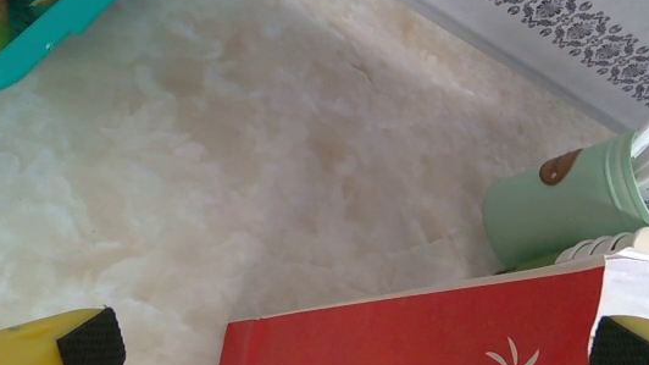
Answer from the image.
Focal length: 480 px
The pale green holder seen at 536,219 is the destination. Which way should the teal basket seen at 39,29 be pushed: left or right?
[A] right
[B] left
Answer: [A] right
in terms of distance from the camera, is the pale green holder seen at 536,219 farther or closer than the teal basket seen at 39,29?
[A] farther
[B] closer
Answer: [A] farther
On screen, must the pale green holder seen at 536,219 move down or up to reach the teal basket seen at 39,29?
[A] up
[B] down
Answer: [A] up
